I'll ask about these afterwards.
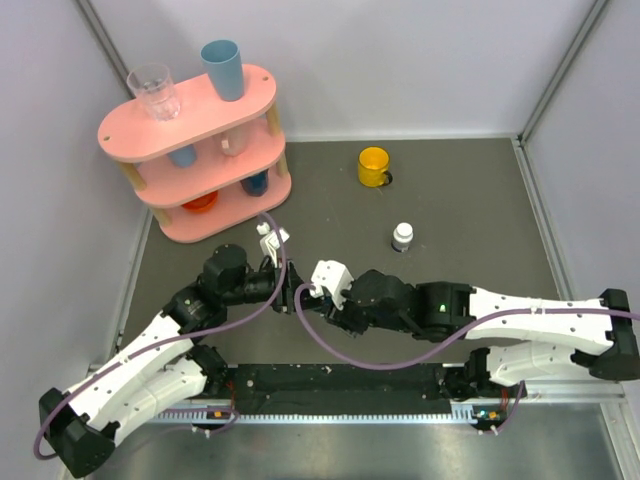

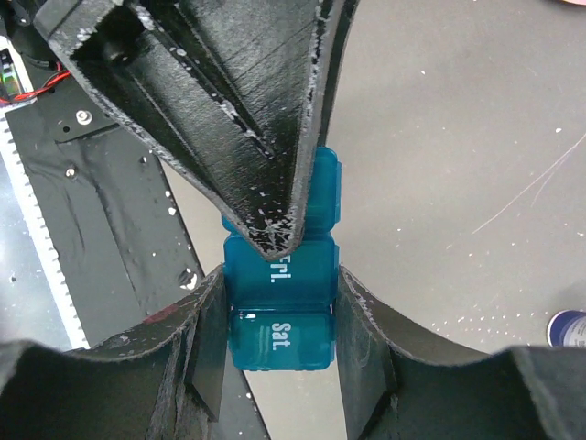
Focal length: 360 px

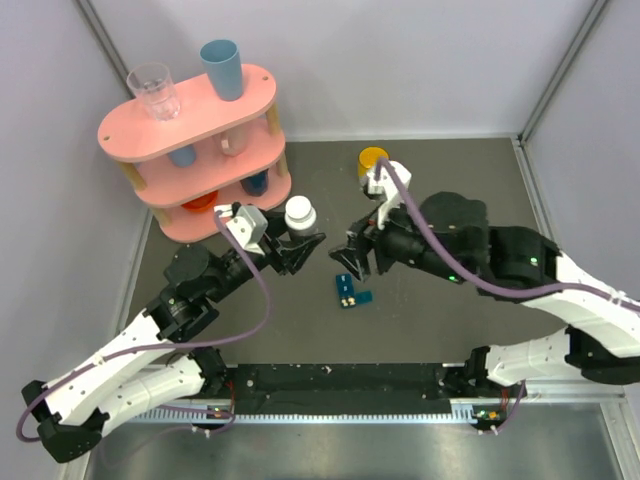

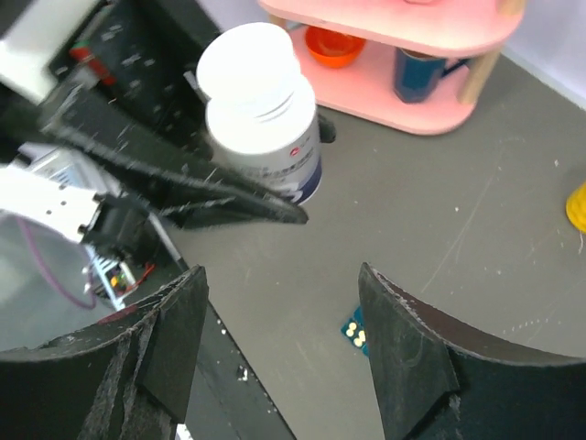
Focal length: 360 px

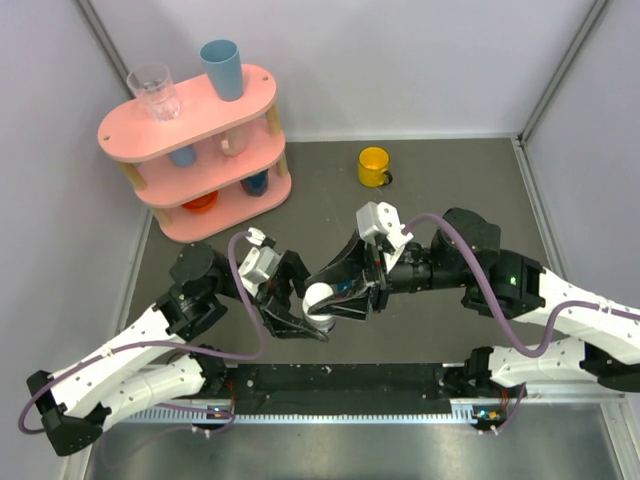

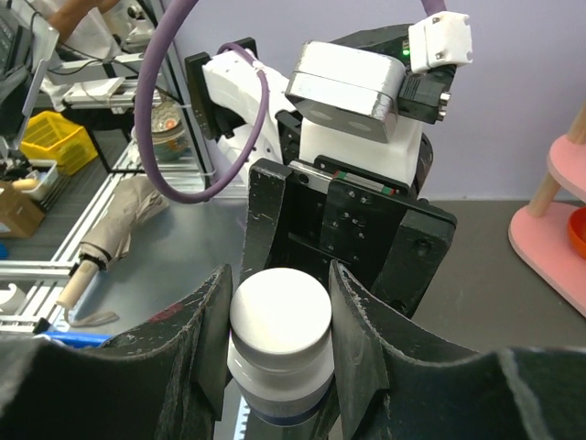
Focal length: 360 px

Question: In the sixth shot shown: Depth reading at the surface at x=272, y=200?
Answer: 17.9 centimetres

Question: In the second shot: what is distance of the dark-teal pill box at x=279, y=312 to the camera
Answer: 13.3 centimetres

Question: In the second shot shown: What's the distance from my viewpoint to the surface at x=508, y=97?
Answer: 38.2 centimetres

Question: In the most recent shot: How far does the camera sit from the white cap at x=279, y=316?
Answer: 13.0 centimetres

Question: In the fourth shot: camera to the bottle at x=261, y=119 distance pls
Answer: 14.6 centimetres

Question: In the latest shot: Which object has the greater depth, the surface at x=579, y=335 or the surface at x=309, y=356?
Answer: the surface at x=579, y=335

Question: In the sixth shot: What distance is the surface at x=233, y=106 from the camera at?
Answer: 41.2 centimetres

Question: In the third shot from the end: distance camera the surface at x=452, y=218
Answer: 57.0 centimetres

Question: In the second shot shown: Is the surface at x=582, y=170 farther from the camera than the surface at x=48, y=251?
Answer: yes

